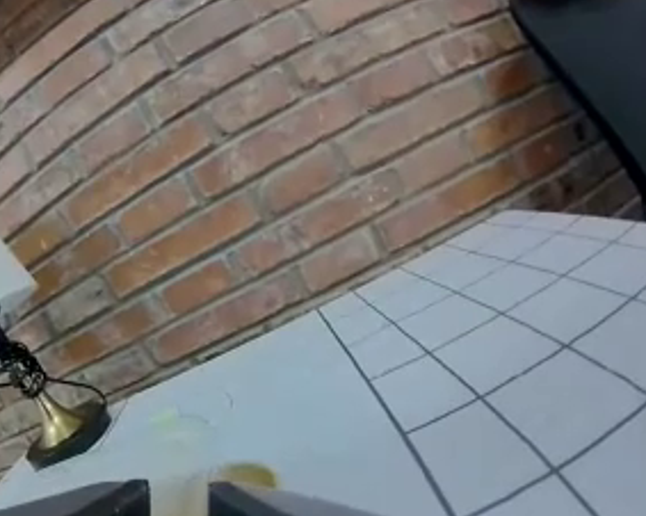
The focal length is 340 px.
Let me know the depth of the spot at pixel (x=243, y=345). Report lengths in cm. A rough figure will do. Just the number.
44

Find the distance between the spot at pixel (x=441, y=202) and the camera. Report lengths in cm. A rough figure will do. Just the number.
51

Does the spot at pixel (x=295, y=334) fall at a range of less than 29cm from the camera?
No.

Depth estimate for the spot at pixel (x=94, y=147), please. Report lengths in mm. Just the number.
397

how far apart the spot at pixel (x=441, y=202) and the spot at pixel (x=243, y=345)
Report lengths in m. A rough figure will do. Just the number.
0.34

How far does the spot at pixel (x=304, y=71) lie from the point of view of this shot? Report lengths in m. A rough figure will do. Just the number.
0.45

